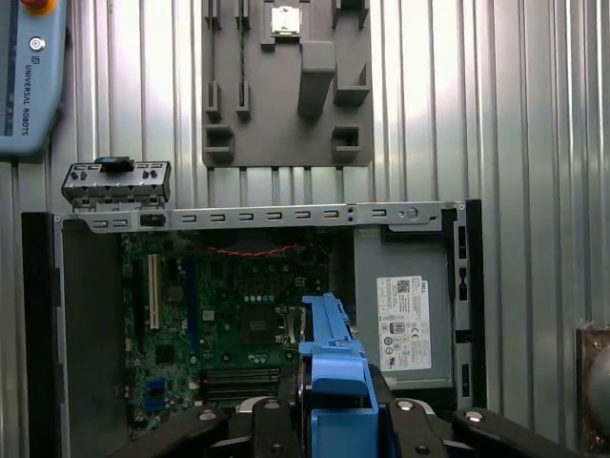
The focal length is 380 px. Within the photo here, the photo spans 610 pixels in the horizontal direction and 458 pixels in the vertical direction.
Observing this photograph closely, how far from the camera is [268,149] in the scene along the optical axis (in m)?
0.457

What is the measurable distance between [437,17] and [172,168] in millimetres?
383

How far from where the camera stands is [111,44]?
0.457 meters

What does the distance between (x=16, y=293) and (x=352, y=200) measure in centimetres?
42.5

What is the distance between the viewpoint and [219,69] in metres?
0.452

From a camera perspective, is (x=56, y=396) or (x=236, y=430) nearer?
(x=236, y=430)

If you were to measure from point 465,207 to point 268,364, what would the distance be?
0.933 ft

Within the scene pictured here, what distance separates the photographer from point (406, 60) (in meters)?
0.470

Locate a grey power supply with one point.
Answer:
(430, 258)

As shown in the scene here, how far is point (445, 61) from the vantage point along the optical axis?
47.3 cm

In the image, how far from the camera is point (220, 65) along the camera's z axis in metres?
0.452

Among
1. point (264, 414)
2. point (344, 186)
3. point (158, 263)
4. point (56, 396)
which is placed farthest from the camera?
point (344, 186)

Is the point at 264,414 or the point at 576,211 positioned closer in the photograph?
the point at 264,414

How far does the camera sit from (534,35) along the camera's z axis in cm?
47.8

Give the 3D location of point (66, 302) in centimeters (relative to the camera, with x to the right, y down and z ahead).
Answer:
(-19.0, 5.5, 29.6)

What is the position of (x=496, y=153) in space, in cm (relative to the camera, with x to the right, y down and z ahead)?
(24.2, -10.2, 47.4)

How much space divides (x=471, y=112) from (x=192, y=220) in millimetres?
377

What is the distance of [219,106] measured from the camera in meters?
0.446
